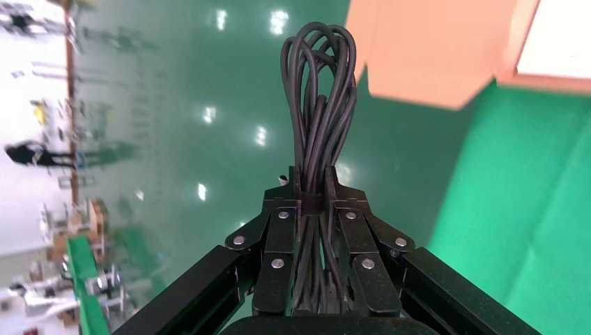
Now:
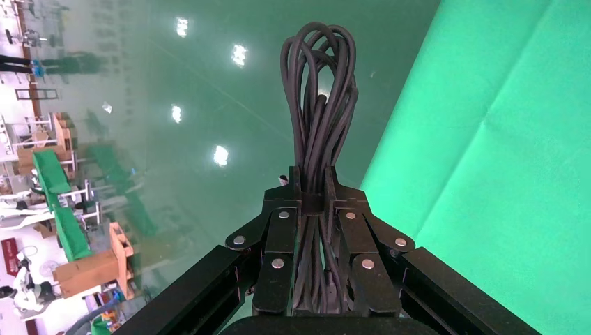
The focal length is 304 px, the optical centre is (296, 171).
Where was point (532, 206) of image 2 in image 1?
out of view
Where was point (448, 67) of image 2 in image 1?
[484, 193]
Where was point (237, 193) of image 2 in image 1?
hidden
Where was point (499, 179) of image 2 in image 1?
[563, 309]
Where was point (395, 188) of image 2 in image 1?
hidden
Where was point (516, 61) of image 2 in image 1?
[553, 192]
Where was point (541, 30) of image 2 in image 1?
[573, 166]
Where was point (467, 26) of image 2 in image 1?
[497, 159]
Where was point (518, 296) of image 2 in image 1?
out of view
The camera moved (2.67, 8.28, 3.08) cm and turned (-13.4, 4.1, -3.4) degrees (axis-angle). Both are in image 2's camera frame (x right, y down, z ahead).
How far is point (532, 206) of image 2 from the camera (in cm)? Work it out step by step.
In image 1: out of view, so can't triangulate
Depth by eye: about 36.6 cm
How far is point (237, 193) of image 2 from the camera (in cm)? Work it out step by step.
In image 1: hidden, so can't triangulate
Depth by eye: about 80.9 cm
